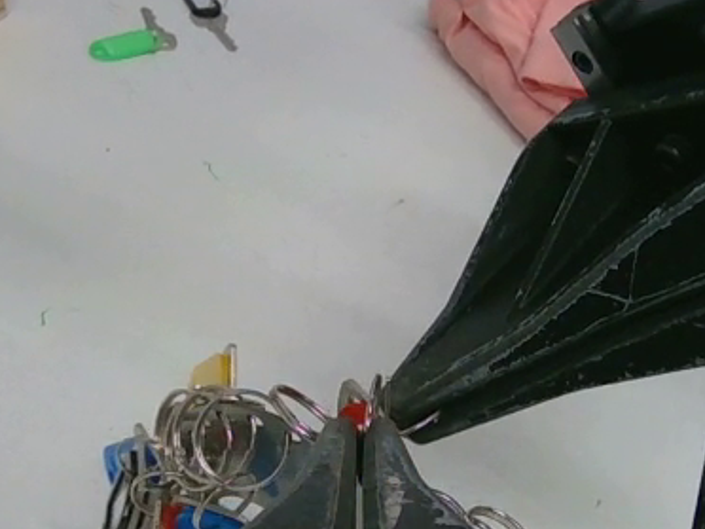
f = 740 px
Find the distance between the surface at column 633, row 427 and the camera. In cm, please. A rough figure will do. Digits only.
36
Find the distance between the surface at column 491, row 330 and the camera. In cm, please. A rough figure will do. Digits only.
15
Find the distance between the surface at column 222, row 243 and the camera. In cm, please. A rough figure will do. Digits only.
39
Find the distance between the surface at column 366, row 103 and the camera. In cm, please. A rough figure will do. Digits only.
51
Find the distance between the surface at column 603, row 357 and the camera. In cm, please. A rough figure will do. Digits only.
14
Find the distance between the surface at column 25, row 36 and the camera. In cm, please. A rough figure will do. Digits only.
49
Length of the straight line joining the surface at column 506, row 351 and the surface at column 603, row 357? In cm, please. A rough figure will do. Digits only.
2
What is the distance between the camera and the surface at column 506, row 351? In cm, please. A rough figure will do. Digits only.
14
